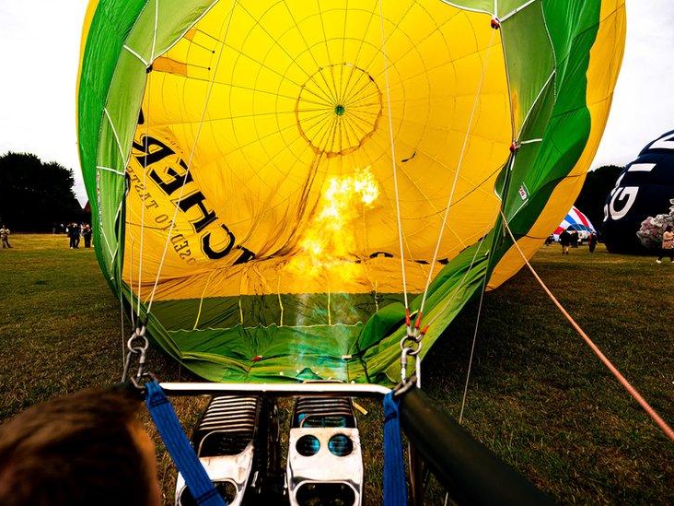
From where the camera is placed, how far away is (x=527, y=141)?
7.14ft

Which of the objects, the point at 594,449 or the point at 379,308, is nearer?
the point at 594,449

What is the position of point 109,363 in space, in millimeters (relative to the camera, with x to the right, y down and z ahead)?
(-1787, 865, 2843)

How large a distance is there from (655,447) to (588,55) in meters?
2.07

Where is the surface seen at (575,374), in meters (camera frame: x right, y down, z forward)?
(1.66, 0.86, 2.86)

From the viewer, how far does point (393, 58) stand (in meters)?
3.60

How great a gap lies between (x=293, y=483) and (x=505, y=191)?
5.78 feet

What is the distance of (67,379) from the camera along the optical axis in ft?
8.39

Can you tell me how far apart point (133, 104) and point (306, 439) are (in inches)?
84.8

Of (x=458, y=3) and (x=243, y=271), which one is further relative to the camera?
(x=243, y=271)

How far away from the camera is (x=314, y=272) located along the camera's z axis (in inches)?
177

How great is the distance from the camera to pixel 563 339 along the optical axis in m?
3.58

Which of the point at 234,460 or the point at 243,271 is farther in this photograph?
the point at 243,271

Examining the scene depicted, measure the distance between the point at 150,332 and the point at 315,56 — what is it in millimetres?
2813

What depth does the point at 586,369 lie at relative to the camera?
296cm

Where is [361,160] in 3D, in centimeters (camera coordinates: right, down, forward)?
(24, -95, 399)

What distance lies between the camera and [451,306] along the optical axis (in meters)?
2.42

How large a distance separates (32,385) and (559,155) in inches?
144

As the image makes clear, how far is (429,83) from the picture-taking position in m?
3.62

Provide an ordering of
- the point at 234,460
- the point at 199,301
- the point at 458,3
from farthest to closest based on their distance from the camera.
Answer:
the point at 199,301 > the point at 458,3 > the point at 234,460

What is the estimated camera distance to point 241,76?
3.51 meters

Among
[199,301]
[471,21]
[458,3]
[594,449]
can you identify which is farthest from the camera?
[199,301]

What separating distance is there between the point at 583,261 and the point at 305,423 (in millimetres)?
10948
